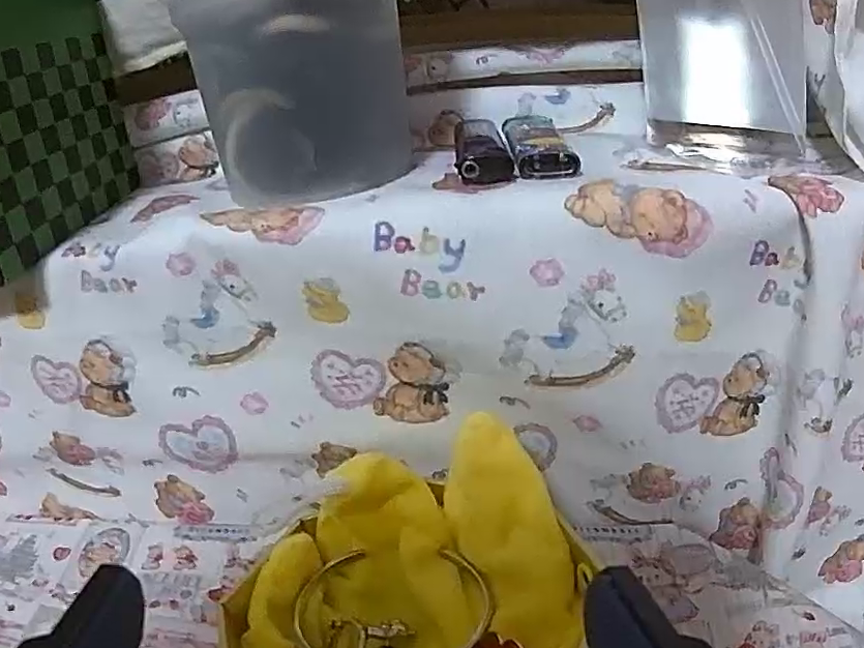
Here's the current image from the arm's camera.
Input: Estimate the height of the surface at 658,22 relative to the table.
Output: 20.5 cm
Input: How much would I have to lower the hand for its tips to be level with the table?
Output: 9.5 cm
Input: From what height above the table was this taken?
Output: 19.0 cm
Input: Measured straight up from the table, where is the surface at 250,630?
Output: 2.9 cm
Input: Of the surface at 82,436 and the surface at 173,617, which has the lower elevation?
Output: The surface at 173,617
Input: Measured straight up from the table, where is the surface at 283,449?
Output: 4.6 cm
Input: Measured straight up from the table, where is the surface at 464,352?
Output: 8.9 cm
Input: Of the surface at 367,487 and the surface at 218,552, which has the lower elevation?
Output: The surface at 218,552
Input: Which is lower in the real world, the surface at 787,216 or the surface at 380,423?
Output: The surface at 380,423
